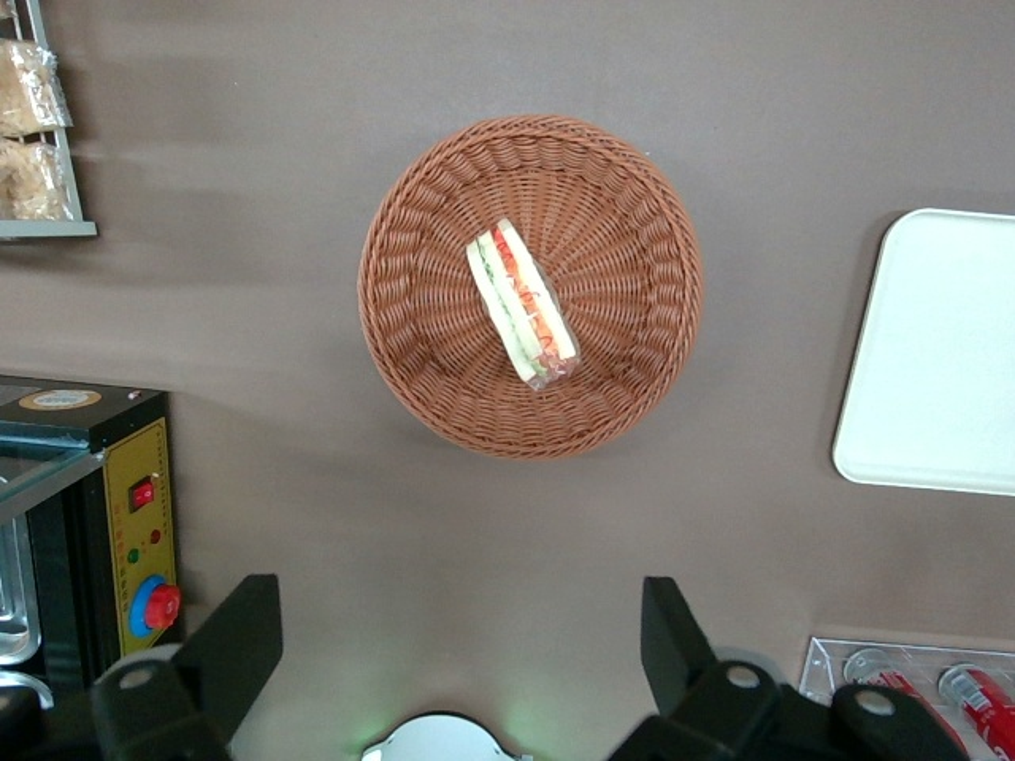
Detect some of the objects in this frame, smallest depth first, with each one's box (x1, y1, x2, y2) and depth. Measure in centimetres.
- wrapped sandwich: [466, 219, 579, 390]; 48.4 cm
- black yellow toaster oven: [0, 376, 181, 702]; 52.9 cm
- packaged bread: [0, 138, 73, 220]; 53.7 cm
- brown wicker basket: [358, 116, 703, 458]; 55.0 cm
- white tray: [833, 209, 1015, 495]; 59.5 cm
- red soda can: [844, 648, 967, 753]; 65.7 cm

